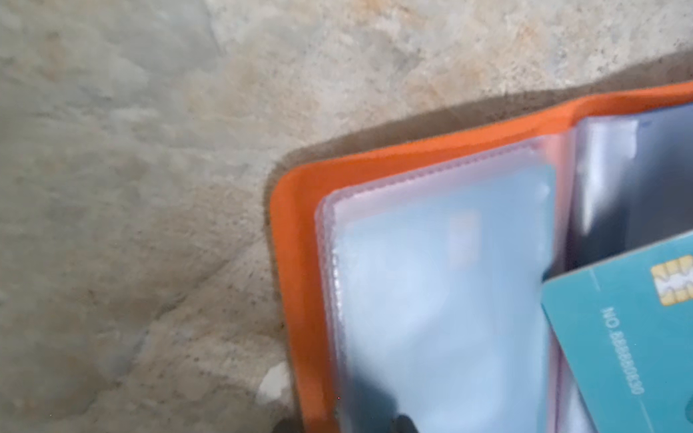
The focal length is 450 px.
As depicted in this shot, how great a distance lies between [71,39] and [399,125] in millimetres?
56

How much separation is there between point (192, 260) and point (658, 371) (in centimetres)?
11.3

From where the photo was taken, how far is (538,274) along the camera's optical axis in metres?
0.109

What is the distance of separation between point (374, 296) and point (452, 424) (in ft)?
0.137

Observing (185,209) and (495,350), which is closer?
(185,209)

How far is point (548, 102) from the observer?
0.103 meters

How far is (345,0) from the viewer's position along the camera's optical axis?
7.6 centimetres

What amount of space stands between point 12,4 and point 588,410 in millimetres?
149

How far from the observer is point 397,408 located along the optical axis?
10.0cm

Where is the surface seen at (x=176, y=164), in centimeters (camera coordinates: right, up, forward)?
(-2.8, 0.8, 7.3)

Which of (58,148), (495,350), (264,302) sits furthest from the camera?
(495,350)

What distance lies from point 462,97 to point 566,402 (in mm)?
88

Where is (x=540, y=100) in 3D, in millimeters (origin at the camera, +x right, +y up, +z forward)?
(44, 25, 102)

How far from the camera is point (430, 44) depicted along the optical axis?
0.281 feet

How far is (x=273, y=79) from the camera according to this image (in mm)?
75

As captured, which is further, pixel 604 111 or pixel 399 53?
pixel 604 111

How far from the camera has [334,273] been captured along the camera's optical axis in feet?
0.276

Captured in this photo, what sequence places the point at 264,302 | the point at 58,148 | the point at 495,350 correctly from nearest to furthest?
the point at 58,148
the point at 264,302
the point at 495,350

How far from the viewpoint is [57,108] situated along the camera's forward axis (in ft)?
0.210

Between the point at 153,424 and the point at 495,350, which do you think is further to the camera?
the point at 495,350

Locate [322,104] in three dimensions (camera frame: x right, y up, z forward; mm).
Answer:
(-5, 19, 80)

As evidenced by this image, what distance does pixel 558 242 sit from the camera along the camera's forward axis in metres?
0.111

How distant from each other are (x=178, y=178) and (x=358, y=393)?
0.177 ft
